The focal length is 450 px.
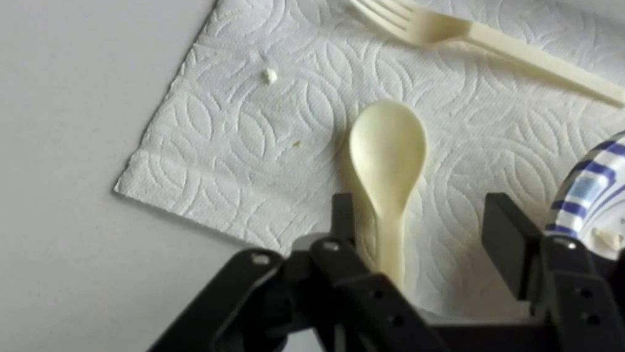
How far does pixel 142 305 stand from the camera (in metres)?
0.197

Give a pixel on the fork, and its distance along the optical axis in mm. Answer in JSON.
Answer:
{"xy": [434, 27], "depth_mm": 230}

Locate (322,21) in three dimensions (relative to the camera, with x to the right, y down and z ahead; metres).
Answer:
(0.005, -0.080, 0.235)

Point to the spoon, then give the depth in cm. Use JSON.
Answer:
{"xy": [389, 149], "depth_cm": 21.1}

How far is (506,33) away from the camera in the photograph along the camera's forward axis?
233mm

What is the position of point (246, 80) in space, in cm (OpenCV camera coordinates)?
(-3.2, -4.7, 22.6)

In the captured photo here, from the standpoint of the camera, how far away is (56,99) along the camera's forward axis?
0.733 ft

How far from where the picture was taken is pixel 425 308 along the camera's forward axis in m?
0.195

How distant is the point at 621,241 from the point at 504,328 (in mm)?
148

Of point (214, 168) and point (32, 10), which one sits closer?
point (214, 168)

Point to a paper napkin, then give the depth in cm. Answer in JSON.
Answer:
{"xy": [217, 149], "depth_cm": 21.5}

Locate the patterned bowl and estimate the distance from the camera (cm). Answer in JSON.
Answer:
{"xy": [584, 186], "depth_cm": 16.9}

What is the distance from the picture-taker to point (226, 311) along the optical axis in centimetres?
10.0

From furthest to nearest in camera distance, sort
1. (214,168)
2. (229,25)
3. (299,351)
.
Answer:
1. (229,25)
2. (214,168)
3. (299,351)

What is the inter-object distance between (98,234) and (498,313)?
0.177m

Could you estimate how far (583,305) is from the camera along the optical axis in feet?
0.293

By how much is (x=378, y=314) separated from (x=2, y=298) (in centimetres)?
17.9

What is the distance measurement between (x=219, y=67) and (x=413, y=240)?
0.126 metres

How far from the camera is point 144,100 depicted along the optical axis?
22.3 cm

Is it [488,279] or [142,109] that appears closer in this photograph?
[488,279]

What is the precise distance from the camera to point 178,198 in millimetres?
209
